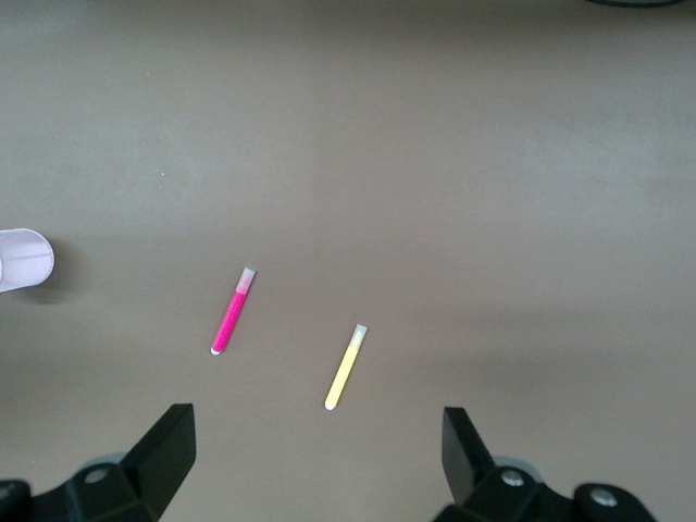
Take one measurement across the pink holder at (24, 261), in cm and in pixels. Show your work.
Actual size: about 7.9 cm
Edge pixels: (27, 228), (27, 286)
Size in pixels = 286 - 228 = 58 px
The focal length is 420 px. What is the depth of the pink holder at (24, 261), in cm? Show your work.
Distance = focal length * actual size / size in pixels = 420 * 7.9 / 58 = 57.2 cm
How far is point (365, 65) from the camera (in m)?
0.570
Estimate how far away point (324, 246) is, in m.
0.596
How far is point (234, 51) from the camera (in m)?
0.566
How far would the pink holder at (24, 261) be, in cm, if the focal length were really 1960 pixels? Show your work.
Distance = focal length * actual size / size in pixels = 1960 * 7.9 / 58 = 267.0 cm
